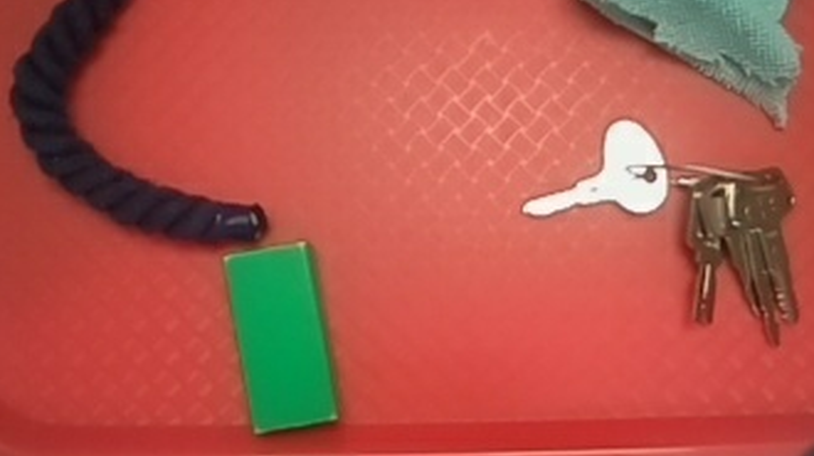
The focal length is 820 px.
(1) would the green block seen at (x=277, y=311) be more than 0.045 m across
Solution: No.
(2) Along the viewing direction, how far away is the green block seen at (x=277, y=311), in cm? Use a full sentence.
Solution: From the viewpoint of this photo, the green block seen at (x=277, y=311) is 28 cm away.
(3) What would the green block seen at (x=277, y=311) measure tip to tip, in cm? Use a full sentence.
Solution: The actual length of the green block seen at (x=277, y=311) is close to 6 cm.
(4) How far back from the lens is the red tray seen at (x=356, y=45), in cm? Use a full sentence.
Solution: The red tray seen at (x=356, y=45) is at a depth of 30 cm.
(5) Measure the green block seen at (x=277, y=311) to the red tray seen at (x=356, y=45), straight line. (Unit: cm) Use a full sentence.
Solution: The vector from the green block seen at (x=277, y=311) to the red tray seen at (x=356, y=45) has a length of 10 cm.
